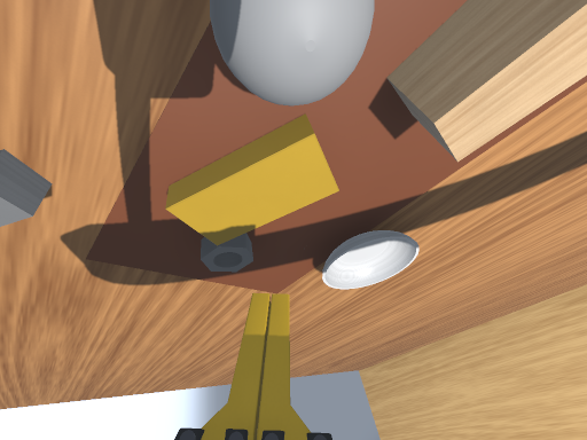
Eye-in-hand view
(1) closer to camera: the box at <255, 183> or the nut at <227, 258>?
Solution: the box
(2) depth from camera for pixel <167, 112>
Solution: 0.136 m
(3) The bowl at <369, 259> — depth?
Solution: 0.305 m
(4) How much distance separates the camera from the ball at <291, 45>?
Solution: 0.074 m
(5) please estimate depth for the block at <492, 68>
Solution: 0.103 m
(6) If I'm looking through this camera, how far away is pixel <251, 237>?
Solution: 0.233 m
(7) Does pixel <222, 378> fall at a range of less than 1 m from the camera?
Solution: yes
